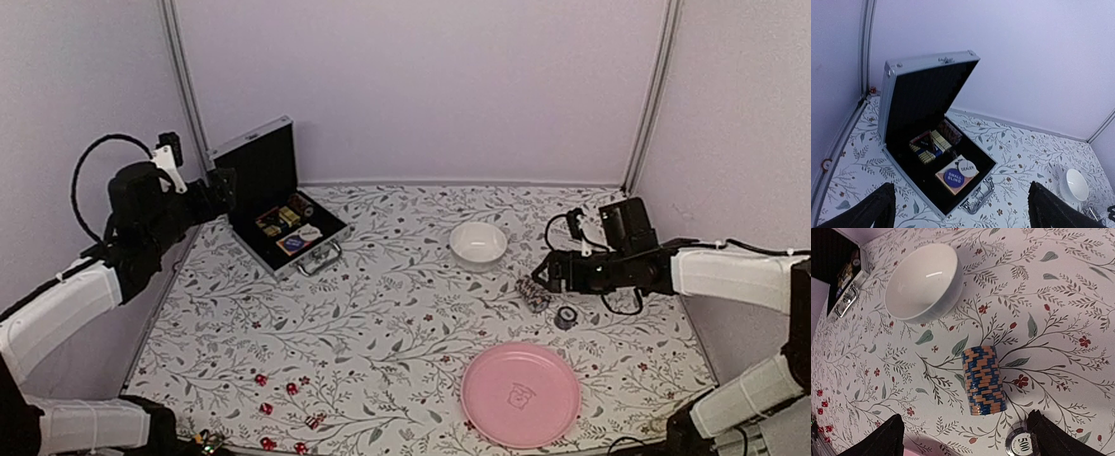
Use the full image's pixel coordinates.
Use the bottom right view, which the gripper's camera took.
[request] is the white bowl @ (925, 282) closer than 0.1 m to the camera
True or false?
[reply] false
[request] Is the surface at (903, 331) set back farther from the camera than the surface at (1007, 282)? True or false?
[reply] true
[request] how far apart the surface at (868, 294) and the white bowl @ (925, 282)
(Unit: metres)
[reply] 0.209 m
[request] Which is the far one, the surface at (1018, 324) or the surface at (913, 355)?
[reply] the surface at (913, 355)
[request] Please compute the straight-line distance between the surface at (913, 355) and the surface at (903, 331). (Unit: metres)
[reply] 0.051 m
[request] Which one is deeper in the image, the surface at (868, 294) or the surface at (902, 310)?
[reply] the surface at (868, 294)
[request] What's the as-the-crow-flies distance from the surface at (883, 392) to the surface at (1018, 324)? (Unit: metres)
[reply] 0.240 m
